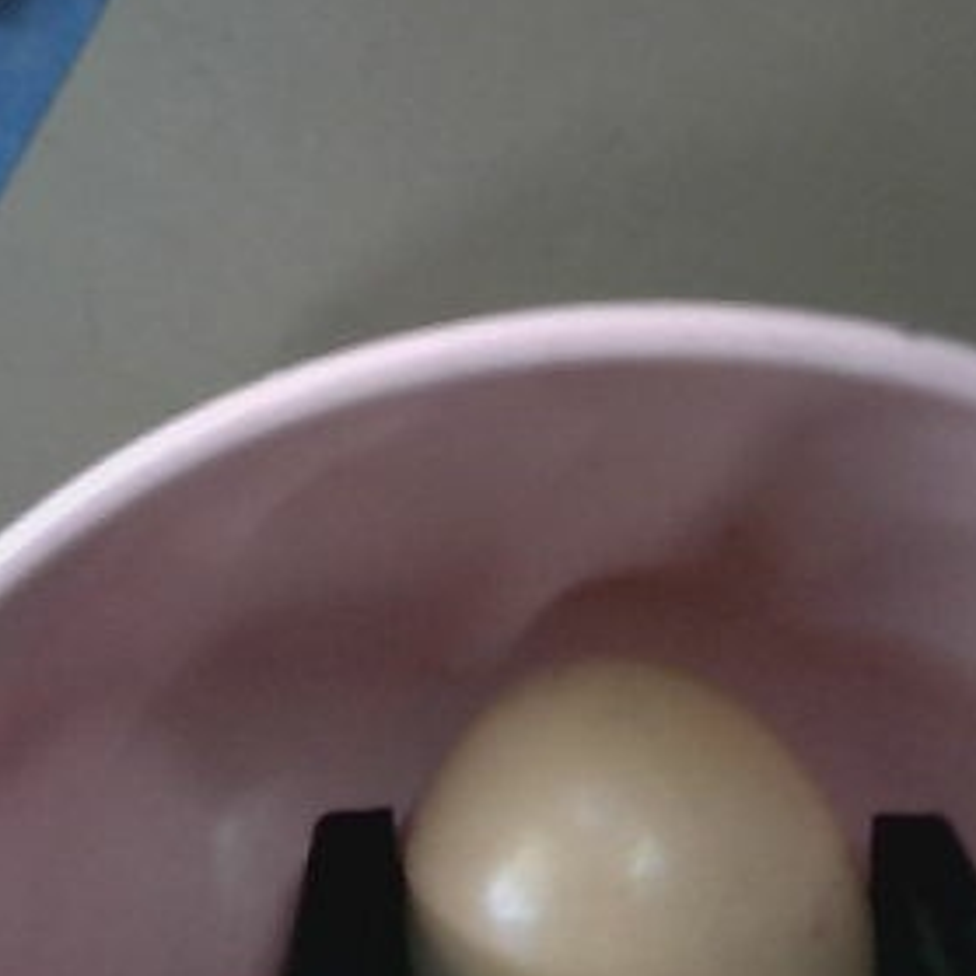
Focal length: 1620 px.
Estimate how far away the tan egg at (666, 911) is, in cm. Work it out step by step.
True span ~ 3.9 cm
Edge pixels: (412, 917), (870, 907)
Apparent span = sqrt((870 - 412)**2 + (917 - 907)**2) = 458 px
Depth = focal length * true span / apparent span = 1620 * 3.9 / 458 = 13.8 cm
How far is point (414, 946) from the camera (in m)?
0.138
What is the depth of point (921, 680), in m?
0.153
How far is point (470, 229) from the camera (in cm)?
15.3
